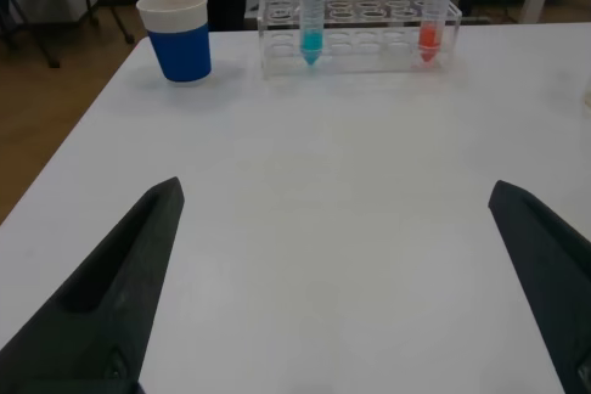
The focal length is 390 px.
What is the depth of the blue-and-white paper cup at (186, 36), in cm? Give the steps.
Physical size: about 6.3 cm
Endpoints: (150, 38), (207, 35)
Apparent size = sqrt((207 - 150)^2 + (38 - 35)^2) = 57 px
Distance = focal length * physical size / apparent size = 390 * 6.3 / 57 = 43.1 cm
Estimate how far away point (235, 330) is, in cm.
24.8
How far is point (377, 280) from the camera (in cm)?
27.3
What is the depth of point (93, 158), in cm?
37.8
